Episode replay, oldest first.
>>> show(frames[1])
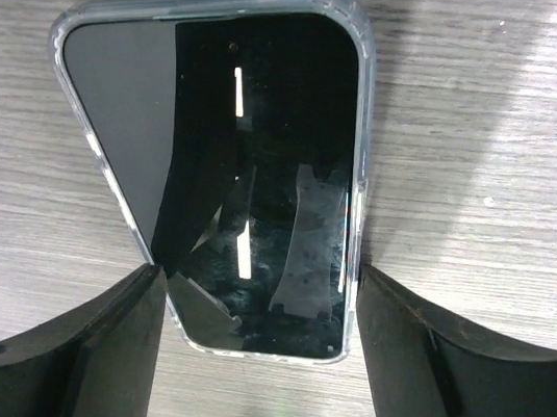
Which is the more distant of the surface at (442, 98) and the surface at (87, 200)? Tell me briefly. I'd go with the surface at (87, 200).
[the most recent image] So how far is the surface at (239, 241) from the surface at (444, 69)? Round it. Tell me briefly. approx 3 inches
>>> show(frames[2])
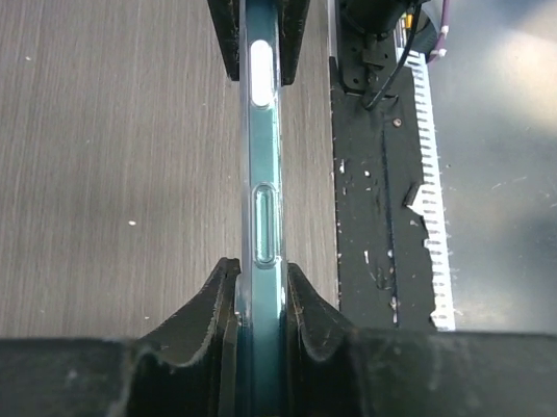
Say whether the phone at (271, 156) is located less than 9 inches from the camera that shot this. Yep.
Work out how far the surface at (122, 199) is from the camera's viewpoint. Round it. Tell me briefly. Estimated at 14 inches.
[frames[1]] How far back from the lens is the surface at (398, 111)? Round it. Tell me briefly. The depth is 4 inches.
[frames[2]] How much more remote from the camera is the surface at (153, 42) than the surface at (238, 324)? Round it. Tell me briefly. Approximately 12 inches.
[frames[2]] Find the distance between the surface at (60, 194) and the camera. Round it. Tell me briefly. 13 inches.
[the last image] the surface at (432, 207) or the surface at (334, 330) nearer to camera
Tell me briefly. The surface at (334, 330) is closest.
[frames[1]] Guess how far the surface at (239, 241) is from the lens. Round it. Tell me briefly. Somewhere near 5 inches.
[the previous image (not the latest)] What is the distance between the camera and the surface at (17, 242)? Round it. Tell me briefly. Around 7 inches.
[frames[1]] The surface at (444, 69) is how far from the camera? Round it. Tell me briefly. Around 4 inches.
